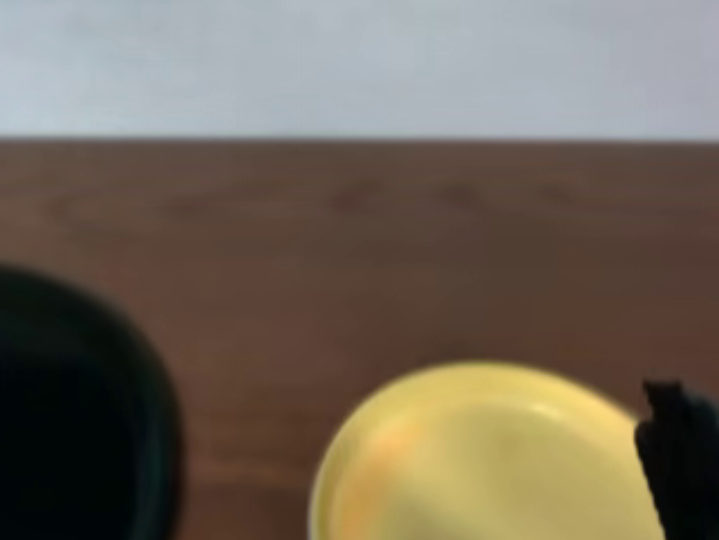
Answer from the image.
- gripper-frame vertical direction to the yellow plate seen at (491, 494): down
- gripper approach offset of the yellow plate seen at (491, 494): 8.1in
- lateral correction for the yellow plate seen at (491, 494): right
